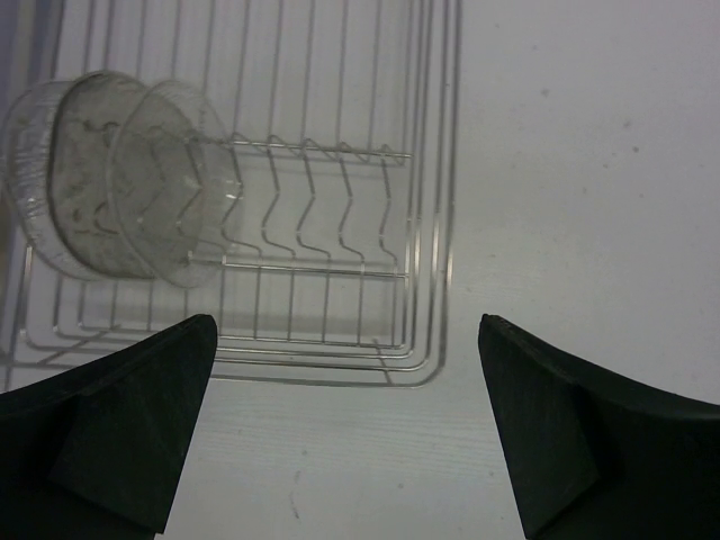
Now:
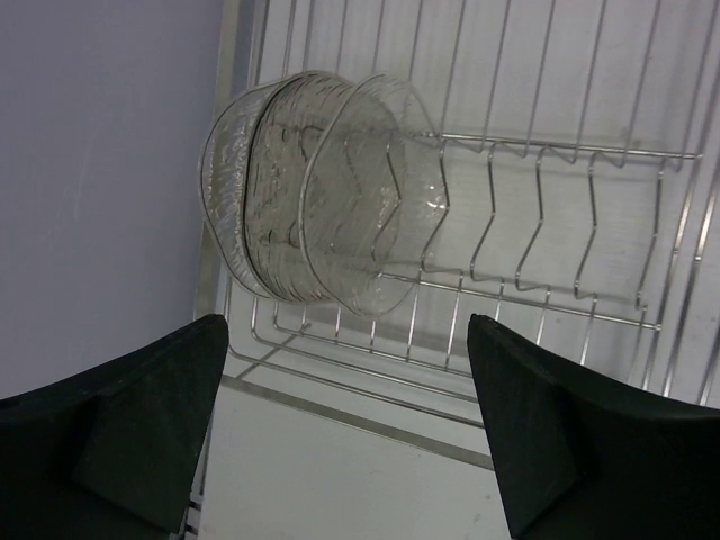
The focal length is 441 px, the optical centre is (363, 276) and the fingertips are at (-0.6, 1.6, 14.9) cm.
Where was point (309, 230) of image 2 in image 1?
[118, 208]
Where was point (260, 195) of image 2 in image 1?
[65, 178]
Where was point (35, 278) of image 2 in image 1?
out of view
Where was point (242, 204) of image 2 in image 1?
[46, 186]
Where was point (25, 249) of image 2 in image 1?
out of view
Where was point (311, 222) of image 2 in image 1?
[119, 200]
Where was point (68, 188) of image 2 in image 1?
out of view
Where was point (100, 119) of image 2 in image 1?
out of view
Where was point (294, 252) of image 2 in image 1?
[103, 229]
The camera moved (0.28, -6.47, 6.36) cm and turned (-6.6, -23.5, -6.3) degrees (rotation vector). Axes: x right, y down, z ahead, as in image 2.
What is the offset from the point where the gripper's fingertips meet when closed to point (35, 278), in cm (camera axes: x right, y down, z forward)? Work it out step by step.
Same point in image 1: out of view, so can't triangulate
Depth by eye: about 29.0 cm
Right of the camera: about -21.9 cm
Down from the camera: about 0.2 cm
From the fingertips = (right, down, depth) - fingertips = (-21.9, 0.2, 29.0) - (-0.6, 1.6, 14.9) = (-21.3, -1.4, 14.1) cm
Would the fingertips close on that exact spot? no
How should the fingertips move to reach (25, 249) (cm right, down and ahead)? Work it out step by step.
Same point in image 1: out of view, so can't triangulate
Depth by eye: about 28.1 cm
Right of the camera: about -21.9 cm
Down from the camera: about -1.7 cm
From the fingertips = (right, down, depth) - fingertips = (-21.9, -1.7, 28.1) - (-0.6, 1.6, 14.9) = (-21.3, -3.3, 13.2) cm
Would the fingertips close on that exact spot? no
